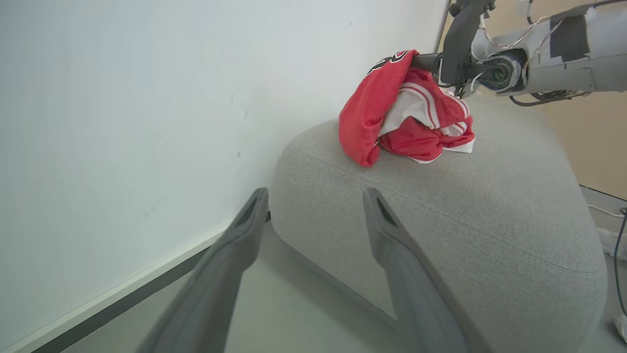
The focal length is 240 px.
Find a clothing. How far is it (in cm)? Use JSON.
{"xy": [397, 94], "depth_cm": 35.1}
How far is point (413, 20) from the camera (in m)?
0.985
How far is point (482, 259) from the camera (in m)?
0.298
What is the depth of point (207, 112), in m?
0.437
